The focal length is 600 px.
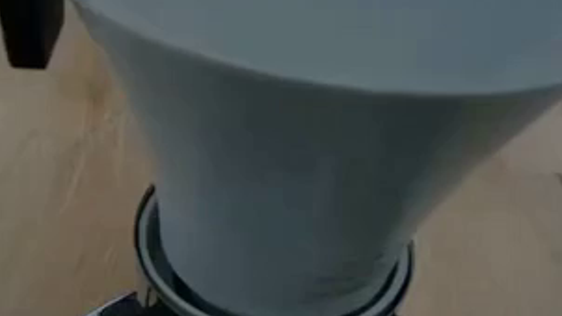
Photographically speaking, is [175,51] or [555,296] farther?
[555,296]

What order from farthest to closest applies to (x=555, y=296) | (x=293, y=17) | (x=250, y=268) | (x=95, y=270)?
(x=555, y=296)
(x=95, y=270)
(x=250, y=268)
(x=293, y=17)

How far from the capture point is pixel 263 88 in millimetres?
48

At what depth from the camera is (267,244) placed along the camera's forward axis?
67 millimetres

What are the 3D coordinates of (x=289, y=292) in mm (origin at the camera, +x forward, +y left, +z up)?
(75, -1, -17)

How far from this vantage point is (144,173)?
8.39 inches

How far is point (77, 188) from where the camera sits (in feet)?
0.658

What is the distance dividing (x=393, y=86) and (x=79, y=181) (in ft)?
0.575

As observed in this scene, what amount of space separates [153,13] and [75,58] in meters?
0.249

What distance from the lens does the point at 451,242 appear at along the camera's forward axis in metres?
0.214

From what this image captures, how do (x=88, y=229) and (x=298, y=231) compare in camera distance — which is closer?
(x=298, y=231)

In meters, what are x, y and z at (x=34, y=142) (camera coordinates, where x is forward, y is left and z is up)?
(0.219, 0.093, 0.006)

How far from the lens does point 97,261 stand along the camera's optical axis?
0.174 metres

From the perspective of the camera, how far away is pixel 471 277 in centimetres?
19.9

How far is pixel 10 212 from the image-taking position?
185mm

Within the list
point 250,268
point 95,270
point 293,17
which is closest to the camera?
point 293,17

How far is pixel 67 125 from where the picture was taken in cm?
23.2

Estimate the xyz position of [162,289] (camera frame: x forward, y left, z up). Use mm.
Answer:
(82, 17, -18)

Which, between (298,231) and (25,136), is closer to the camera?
(298,231)

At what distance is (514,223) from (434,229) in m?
0.032
